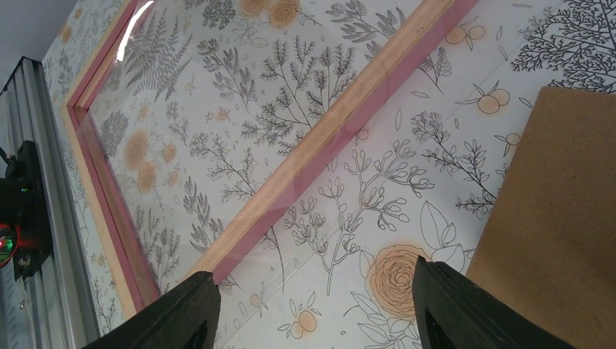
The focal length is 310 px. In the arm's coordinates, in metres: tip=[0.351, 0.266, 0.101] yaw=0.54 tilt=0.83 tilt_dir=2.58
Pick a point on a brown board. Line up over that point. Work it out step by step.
Brown board: at (544, 259)
Going straight down, the gripper lands at: (391, 278)
Gap right in the image ≈ 0.071 m
Gap up in the image ≈ 0.009 m
Image right, in the arm's axes = (cos(yaw), sin(yaw)) = (cos(0.54), sin(0.54)) = (0.858, 0.514)
Image up, in the arm's axes = (-sin(yaw), cos(yaw)) = (-0.514, 0.858)
Move = gap right × image right + gap up × image up = 0.071 × (0.858, 0.514) + 0.009 × (-0.514, 0.858) = (0.056, 0.044) m
New position = tip + move = (0.351, 0.266) + (0.056, 0.044) = (0.407, 0.310) m
Length of the move = √(0.056² + 0.044²) = 0.071 m
Already lined up (within 0.02 m)? 0.071 ≥ 0.02, so no
